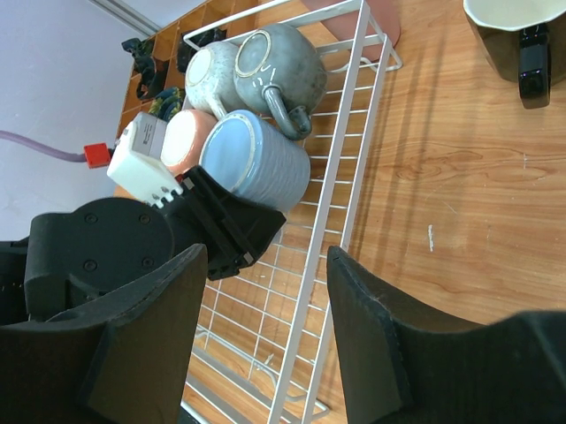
Query: What's the distance from my viewpoint to the white mug at pixel x=208, y=75?
Result: 412 millimeters
Query: If the hand keeps moving straight where it points, how far until the fingertips are level with the light blue mug at pixel x=256, y=159?
Result: 165 millimeters
Query: From the wrist camera, does the light blue mug at pixel x=256, y=159 show up left or right of the gripper?
Result: Left
Query: How far ahead, along the approach direction, is the pale pink mug at pixel x=187, y=137 from the gripper fingers?
Result: 242 millimeters
